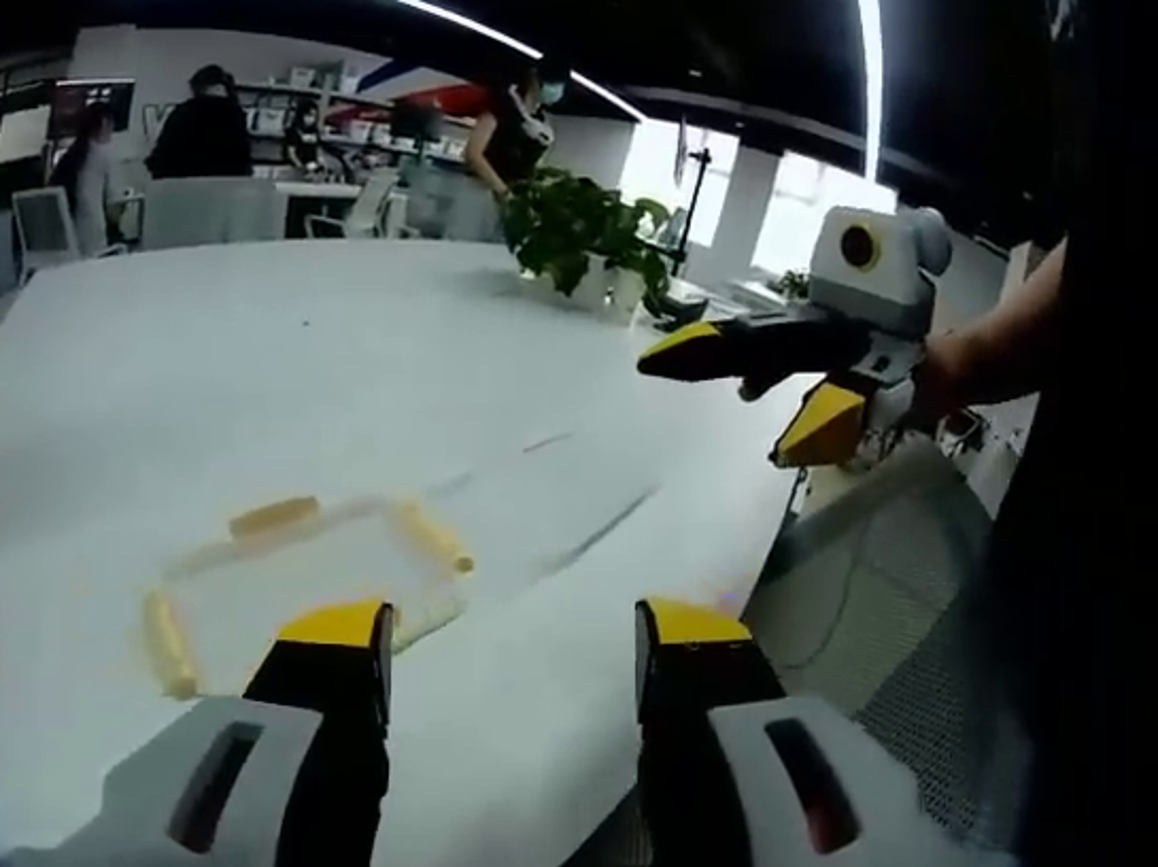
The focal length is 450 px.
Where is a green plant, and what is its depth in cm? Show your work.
Pixel: (559, 219)
Endpoints: (506, 231), (636, 231)
Size in pixels = 636 - 506 = 130 px
True size ≈ 26.6 cm
Depth = focal length × true size / size in pixels = 450 × 26.6 / 130 = 92.1 cm
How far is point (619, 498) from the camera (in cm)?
39.0
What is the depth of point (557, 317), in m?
0.866
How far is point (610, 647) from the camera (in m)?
0.245
